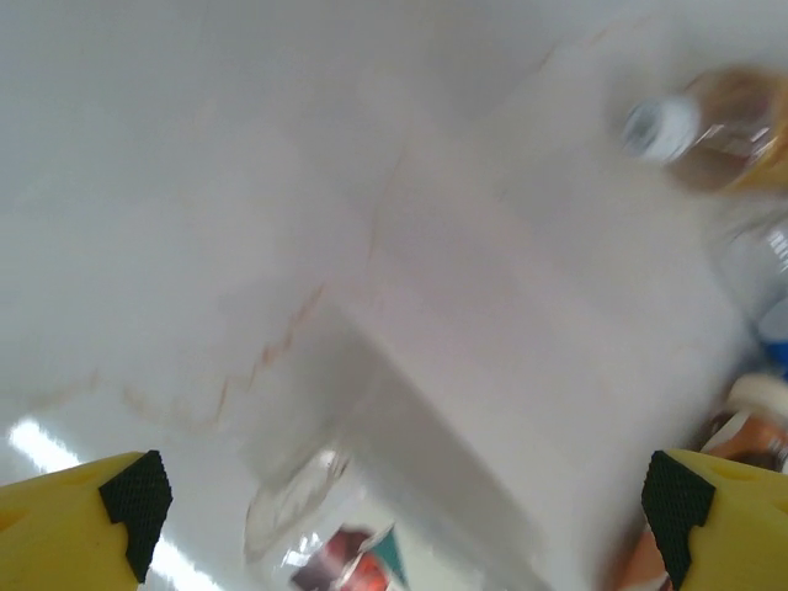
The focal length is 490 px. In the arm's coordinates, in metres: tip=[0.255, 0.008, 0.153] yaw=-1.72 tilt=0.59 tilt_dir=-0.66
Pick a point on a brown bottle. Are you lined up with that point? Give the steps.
Brown bottle: at (718, 136)
Where the gripper would land: (309, 388)
Error right in the image ≈ 0.194 m
Error up in the image ≈ 0.120 m
Image right, in the arm's axes = (cos(yaw), sin(yaw)) = (cos(-1.72), sin(-1.72)) = (-0.149, -0.989)
Image up, in the arm's axes = (-sin(yaw), cos(yaw)) = (0.989, -0.149)
Move = error right * image right + error up * image up = 0.194 * (-0.149, -0.989) + 0.120 * (0.989, -0.149) = (0.090, -0.210) m
Goal = tip + move = (0.255, 0.008) + (0.090, -0.210) = (0.345, -0.202) m
Length of the move = sqrt(0.090^2 + (-0.210)^2) = 0.228 m
Lined up (within 0.02 m)? 0.228 >= 0.02, so no
